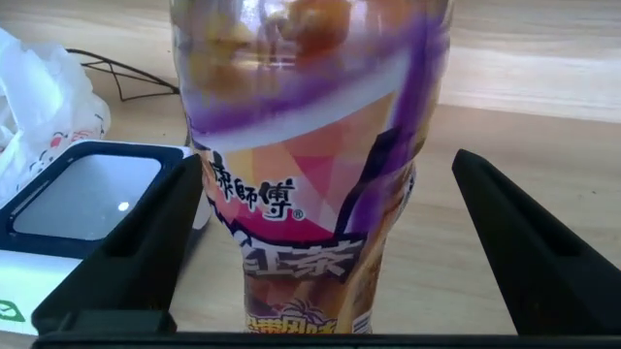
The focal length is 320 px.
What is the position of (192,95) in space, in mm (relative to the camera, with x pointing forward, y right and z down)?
(65, -24, -16)

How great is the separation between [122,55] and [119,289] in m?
0.59

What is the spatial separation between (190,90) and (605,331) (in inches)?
3.68

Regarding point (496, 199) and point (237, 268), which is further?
point (237, 268)

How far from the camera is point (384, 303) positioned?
0.673 feet

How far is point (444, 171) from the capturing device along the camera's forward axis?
0.32 meters

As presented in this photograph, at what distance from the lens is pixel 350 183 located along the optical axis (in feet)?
0.21

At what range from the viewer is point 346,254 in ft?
0.26

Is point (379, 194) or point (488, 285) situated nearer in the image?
point (379, 194)

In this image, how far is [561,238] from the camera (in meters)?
0.08

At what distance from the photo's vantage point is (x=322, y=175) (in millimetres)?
62

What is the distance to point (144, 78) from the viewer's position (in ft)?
1.76

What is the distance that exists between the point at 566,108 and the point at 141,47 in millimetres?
621

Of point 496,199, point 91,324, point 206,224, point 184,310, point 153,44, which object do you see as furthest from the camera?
point 153,44

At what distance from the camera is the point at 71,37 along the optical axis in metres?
0.53

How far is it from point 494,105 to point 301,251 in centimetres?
43.8

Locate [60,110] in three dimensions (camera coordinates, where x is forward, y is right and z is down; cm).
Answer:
(30.6, -24.0, -6.3)

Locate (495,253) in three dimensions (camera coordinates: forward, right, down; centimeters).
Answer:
(9.5, 5.5, 2.3)

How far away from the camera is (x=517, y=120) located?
0.41 m

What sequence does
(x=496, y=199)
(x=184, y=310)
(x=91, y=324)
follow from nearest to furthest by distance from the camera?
(x=91, y=324) < (x=496, y=199) < (x=184, y=310)

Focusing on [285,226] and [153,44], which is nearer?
[285,226]

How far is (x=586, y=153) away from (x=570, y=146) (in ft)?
0.05
